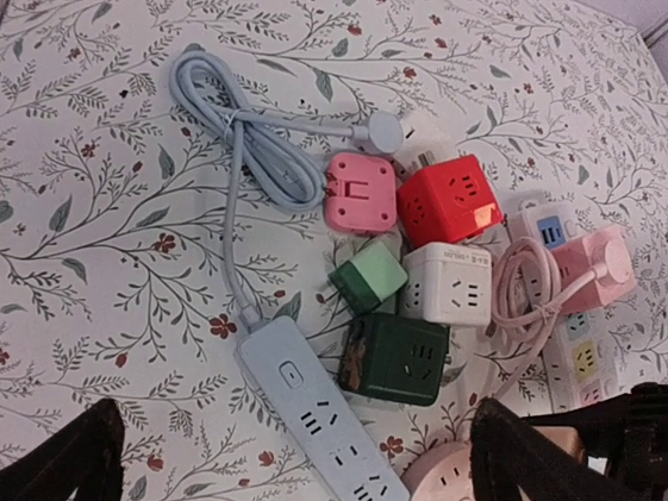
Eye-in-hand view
Suppose the white plug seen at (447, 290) stays put and the gripper edges left from the camera's view. Does the gap between them shrink?
(a) no
(b) yes
(a)
Sorting the white plug and the white power strip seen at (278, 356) by pixel x in descending order, which comes first, the white power strip or the white plug?
(a) the white power strip
(b) the white plug
(b)
